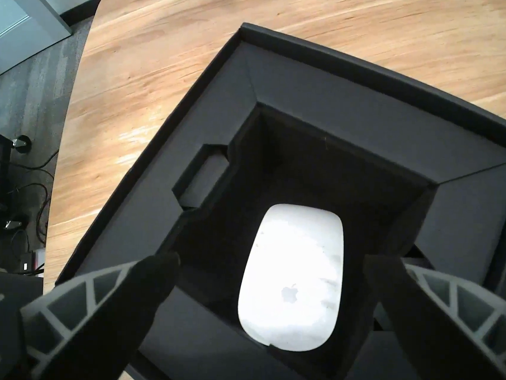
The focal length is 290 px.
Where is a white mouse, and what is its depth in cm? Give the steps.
Position in the image: (292, 278)
Edge pixels: (245, 268), (341, 286)
Size in pixels = √((341 - 245)² + (286 - 268)²) = 98 px
Real size ≈ 5.7 cm
Depth = focal length × real size / size in pixels = 290 × 5.7 / 98 = 16.9 cm
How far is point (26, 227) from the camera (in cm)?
123.2
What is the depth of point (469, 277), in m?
0.14
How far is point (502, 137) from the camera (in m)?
0.15
